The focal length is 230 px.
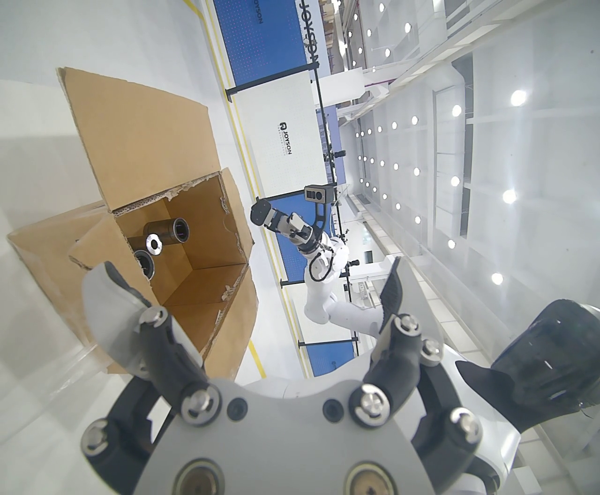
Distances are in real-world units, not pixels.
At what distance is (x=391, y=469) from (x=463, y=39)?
610.5 centimetres

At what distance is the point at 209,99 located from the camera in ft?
7.422

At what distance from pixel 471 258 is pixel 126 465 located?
267.13 inches

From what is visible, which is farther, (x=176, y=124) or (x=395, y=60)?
(x=395, y=60)

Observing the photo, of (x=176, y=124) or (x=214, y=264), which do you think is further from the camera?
(x=214, y=264)

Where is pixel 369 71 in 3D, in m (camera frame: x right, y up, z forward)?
(2.072, 4.521, 5.432)

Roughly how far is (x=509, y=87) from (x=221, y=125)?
5083 millimetres

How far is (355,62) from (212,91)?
633.2cm

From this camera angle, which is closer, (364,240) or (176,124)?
(176,124)

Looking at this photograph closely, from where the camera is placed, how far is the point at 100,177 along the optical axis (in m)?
0.183

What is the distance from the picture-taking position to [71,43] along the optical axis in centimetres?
87.0

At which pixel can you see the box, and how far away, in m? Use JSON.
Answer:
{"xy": [188, 210], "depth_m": 0.509}

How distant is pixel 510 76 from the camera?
3.518 m

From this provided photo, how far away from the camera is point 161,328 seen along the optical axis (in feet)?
0.249

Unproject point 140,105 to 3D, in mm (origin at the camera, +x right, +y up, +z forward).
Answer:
(-157, 157, 231)

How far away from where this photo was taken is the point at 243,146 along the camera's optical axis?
2984mm

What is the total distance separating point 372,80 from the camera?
218.31 inches

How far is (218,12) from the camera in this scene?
2.372 metres
